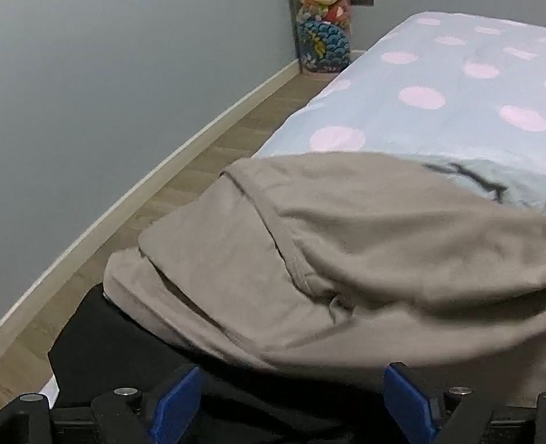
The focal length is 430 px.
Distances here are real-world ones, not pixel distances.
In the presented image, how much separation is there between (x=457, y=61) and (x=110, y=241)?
1.000 meters

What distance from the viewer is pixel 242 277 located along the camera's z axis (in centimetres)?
22.7

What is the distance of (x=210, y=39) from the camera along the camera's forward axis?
4.578 feet

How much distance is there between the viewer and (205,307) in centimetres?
21.8

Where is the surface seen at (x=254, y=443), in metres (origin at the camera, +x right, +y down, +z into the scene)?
(-0.010, 0.102, 0.181)

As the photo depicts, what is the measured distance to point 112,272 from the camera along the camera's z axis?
0.241 metres

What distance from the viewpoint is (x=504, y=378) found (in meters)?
0.154

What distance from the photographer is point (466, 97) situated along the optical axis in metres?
0.539

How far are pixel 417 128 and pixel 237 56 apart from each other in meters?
1.209

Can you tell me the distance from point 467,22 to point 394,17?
3.129 ft

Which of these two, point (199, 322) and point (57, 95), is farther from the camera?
point (57, 95)

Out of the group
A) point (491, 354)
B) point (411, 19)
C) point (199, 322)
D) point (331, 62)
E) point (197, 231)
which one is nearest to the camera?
point (491, 354)

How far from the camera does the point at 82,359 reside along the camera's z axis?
19.7cm

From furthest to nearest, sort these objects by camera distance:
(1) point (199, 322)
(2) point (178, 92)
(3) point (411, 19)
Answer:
(2) point (178, 92) → (3) point (411, 19) → (1) point (199, 322)

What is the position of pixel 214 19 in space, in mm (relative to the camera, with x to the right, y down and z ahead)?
(-210, -711, 1383)

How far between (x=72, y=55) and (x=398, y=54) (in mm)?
783

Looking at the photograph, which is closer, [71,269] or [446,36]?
[446,36]

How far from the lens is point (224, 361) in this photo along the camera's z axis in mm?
199

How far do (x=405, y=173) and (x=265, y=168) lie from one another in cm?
9.9

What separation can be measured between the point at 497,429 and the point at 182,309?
0.177 m

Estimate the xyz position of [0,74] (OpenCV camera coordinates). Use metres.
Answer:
(-0.620, -0.353, 0.801)

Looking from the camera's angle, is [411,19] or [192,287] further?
[411,19]

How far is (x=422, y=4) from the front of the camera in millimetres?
1616
